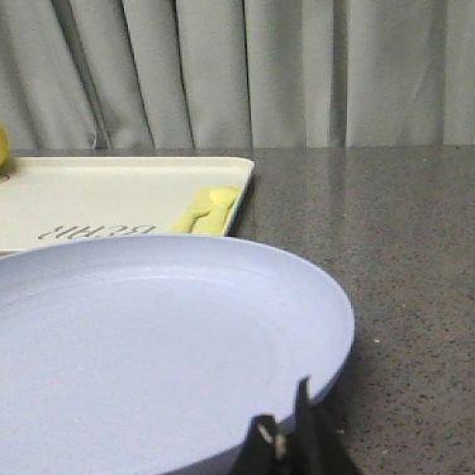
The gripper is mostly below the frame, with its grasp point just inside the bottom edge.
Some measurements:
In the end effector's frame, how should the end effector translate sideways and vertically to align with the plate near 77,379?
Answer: 98 millimetres left, 72 millimetres down
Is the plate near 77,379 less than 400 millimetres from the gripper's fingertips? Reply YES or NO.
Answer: YES
